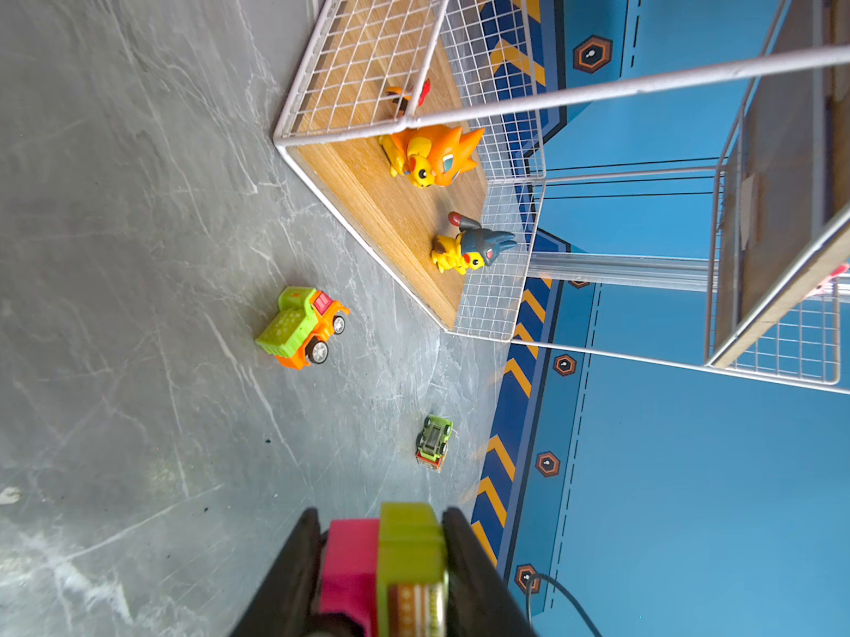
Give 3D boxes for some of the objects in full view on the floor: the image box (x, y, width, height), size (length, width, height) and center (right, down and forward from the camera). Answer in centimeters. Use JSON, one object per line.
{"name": "green orange toy truck", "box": [255, 286, 95, 84], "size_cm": [4.4, 3.0, 3.0], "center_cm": [-7.3, 0.6, 20.8]}

